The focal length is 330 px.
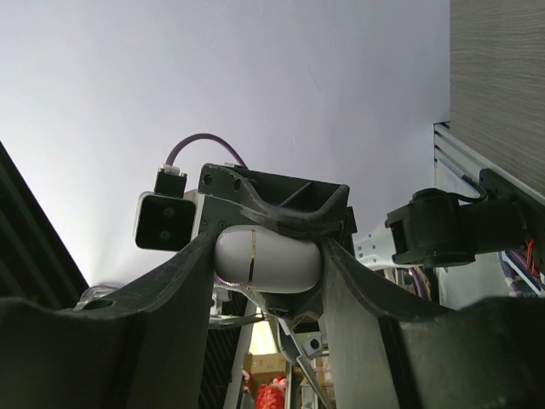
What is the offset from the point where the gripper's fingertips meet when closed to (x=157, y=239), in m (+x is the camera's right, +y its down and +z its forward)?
(-0.086, 0.009, 0.105)

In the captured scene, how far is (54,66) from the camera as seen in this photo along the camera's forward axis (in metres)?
0.638

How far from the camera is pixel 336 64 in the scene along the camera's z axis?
61.1 cm

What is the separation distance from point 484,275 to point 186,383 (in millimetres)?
576

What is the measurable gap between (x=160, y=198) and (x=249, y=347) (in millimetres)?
4326

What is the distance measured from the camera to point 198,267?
0.109 meters

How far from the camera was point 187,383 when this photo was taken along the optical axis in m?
0.097

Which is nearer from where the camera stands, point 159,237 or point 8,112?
point 159,237

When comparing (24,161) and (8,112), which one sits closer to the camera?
(8,112)

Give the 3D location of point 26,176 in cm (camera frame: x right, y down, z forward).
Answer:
(-56.3, -6.2, 75.2)

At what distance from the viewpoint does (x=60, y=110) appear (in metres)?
0.677

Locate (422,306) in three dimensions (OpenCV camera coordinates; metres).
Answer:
(0.032, 0.022, 0.070)

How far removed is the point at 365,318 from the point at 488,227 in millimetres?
374

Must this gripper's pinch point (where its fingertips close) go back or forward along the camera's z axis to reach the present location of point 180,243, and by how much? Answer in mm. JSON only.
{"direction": "forward", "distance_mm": 111}

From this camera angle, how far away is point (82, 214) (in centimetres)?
78.1

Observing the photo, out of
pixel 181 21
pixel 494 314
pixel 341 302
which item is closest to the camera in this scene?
pixel 494 314

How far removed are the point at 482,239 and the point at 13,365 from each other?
432mm

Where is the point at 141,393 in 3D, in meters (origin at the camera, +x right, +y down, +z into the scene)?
(-0.028, 0.040, 0.069)

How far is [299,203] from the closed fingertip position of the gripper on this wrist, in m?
0.043

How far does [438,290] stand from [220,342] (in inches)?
147.46

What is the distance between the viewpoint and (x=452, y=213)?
374mm

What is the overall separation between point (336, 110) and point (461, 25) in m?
0.240

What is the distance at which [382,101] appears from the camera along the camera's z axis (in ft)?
2.083

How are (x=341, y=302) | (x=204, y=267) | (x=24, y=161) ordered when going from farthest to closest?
(x=24, y=161)
(x=204, y=267)
(x=341, y=302)

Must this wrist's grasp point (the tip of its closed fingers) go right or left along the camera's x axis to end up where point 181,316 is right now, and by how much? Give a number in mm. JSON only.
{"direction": "left", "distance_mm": 22}

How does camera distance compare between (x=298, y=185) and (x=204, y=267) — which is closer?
(x=204, y=267)

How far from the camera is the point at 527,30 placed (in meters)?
0.334
